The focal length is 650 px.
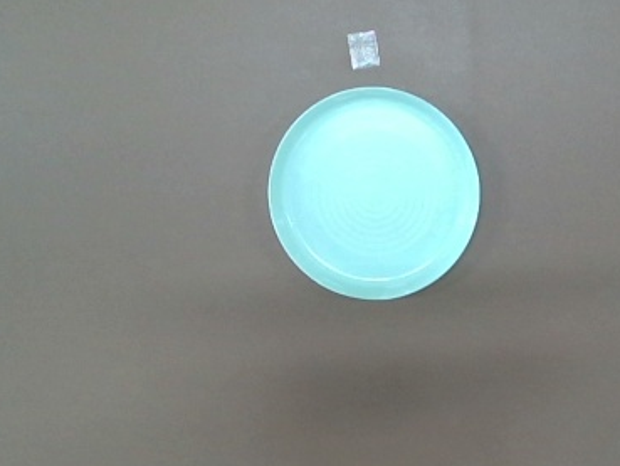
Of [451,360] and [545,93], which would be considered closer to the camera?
[545,93]

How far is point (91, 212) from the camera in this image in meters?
0.631

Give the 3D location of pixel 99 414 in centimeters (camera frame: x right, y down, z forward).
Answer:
(-20.4, 17.9, 66.1)

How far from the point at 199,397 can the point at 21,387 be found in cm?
17.6

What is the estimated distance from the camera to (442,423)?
60.6 cm

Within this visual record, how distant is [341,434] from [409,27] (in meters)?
0.380

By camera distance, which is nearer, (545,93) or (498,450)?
(545,93)

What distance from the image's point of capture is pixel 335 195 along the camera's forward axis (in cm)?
59.2

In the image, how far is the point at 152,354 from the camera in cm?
64.3

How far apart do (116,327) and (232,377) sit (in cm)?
11.9

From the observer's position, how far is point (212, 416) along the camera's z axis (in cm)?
64.2

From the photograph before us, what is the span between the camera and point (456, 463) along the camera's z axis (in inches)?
24.02

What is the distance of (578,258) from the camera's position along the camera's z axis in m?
0.564

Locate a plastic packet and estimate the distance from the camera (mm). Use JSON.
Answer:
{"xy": [360, 47], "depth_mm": 571}

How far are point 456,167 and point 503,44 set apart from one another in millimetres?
111

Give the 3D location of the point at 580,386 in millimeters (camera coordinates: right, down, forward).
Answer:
(255, 144, 580)

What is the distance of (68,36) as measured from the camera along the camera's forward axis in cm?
61.0
